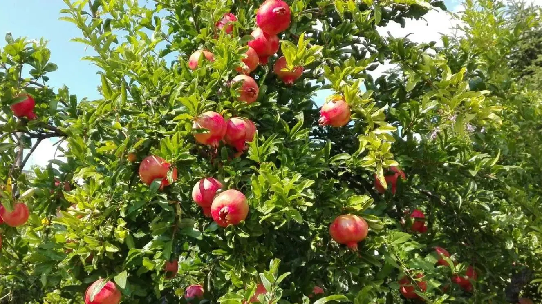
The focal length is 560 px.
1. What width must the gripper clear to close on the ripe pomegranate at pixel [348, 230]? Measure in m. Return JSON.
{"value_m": 0.085}
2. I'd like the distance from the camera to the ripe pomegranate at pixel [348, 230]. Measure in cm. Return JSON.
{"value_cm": 123.6}
